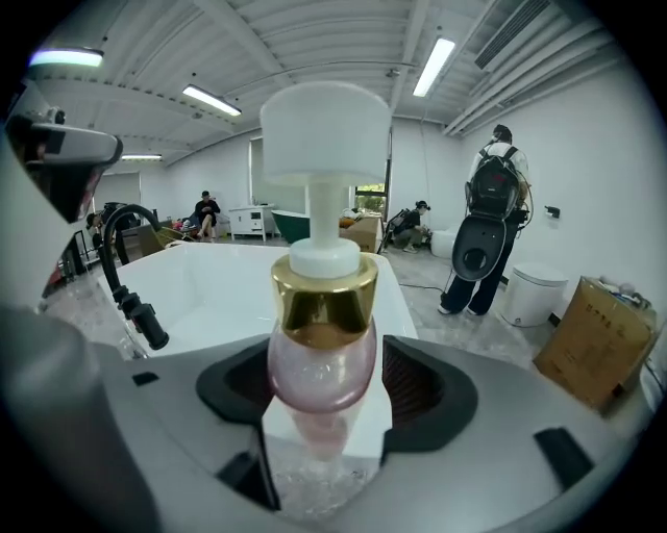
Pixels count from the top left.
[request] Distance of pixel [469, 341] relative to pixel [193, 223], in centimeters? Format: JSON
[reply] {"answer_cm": 507.0}
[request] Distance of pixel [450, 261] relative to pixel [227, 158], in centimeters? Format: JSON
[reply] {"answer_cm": 542.0}
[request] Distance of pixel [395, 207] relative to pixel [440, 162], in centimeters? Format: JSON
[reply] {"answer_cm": 128.5}
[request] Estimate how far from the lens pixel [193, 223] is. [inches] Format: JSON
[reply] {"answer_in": 118.9}
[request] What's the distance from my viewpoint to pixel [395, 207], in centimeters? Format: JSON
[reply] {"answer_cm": 299.0}
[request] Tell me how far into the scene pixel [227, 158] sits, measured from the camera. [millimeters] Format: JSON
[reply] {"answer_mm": 3191}
